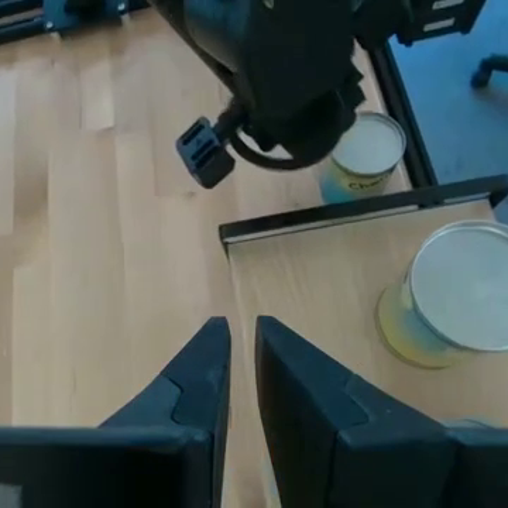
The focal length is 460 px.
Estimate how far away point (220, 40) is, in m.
0.22
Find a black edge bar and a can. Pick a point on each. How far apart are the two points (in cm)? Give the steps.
Black edge bar: at (491, 188), depth ≈ 31.8 cm
Can: at (469, 305), depth ≈ 22.8 cm
Gap across the image ≈ 10.1 cm
Depth gap = 31.8 - 22.8 = 9.0 cm
Distance = √(gap across the image² + depth gap²) = √(10.1² + 9.0²) = 13.5 cm
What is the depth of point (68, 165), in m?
0.59
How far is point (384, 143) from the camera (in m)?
0.43
